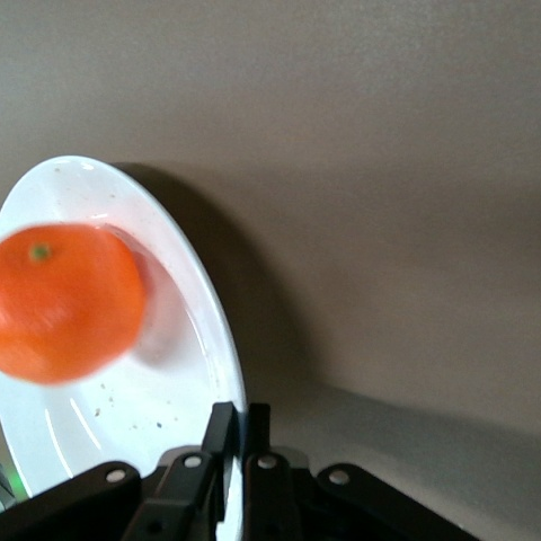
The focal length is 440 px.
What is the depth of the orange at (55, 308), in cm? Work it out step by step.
Physical size ≈ 6.6 cm
Edge pixels: (22, 230), (83, 375)
Size in the image = √((83 − 22)² + (375 − 230)²) = 157 px
Distance from the camera = focal length × physical size / size in the image = 440 × 6.6 / 157 = 18.5 cm
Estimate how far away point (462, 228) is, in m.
0.123
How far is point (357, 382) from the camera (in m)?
0.163
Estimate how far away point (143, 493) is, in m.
0.112
